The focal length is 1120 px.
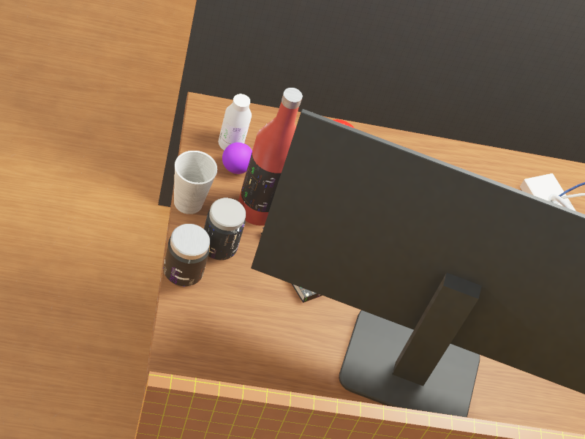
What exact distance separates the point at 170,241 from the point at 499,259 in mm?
539

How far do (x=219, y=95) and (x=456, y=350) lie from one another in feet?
2.811

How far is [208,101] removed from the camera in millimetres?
2133

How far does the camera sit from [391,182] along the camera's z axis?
1544 millimetres

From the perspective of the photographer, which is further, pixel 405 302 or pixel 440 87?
pixel 440 87

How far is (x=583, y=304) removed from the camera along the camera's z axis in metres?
1.618

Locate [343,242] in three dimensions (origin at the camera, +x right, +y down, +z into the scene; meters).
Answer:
(0.076, 0.034, 1.672)

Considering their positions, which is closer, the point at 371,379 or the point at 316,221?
the point at 316,221

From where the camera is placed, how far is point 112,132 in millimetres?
2878

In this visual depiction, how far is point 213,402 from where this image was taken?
1.376 meters

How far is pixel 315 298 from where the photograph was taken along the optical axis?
1.917 meters

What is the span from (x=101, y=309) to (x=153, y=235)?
0.245 m

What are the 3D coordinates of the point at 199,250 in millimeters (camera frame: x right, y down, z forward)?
(-149, 50, 1810)

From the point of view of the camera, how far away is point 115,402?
2.436 meters

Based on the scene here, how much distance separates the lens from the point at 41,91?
2909 millimetres

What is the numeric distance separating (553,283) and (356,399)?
1.303ft

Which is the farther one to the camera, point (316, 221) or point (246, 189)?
point (246, 189)
